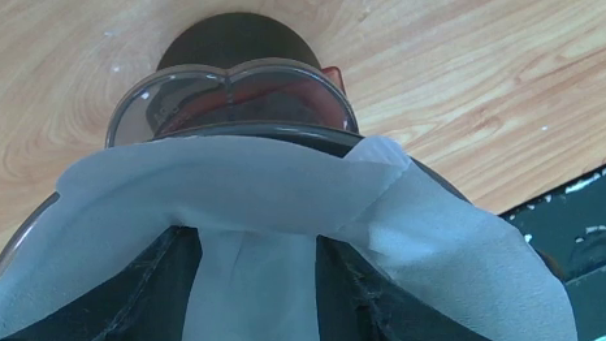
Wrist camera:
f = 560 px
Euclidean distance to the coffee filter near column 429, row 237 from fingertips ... 5 centimetres
